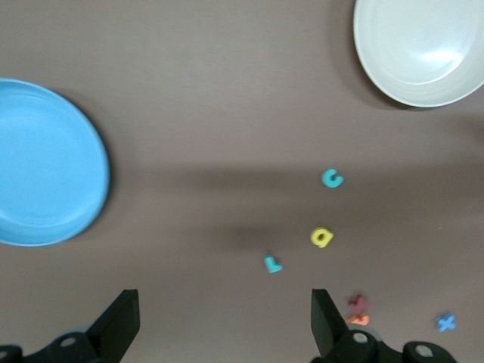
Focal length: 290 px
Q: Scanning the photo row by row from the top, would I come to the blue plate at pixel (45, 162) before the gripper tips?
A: yes
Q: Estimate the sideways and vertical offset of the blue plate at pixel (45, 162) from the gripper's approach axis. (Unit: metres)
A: 0.24 to the left, then 0.07 up
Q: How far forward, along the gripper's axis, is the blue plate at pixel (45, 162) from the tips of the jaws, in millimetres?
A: 205
